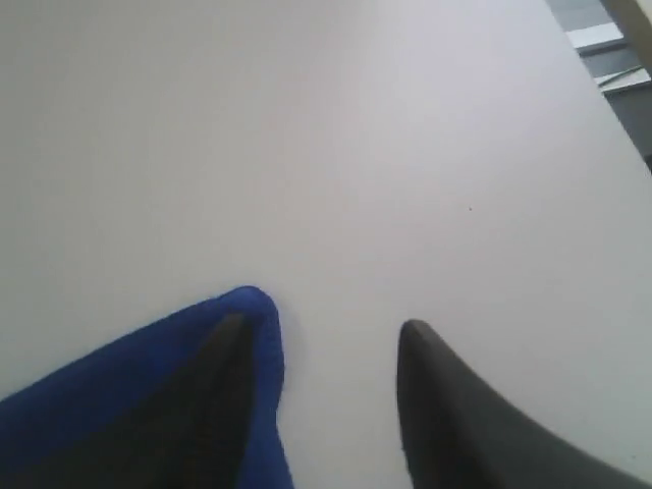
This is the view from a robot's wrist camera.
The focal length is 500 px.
[request] The point at column 56, row 441 is it farther from camera than the point at column 86, row 272?
[reply] No.
[request] The point at column 552, row 130 is it farther from camera than the point at column 141, row 264?
[reply] Yes.
[request] The point at column 393, row 225 is it farther from camera than the point at column 133, row 357?
[reply] Yes.
[request] How far back from the lens is the point at column 619, row 346, in m? No need to be exact.
[reply] 0.25 meters.
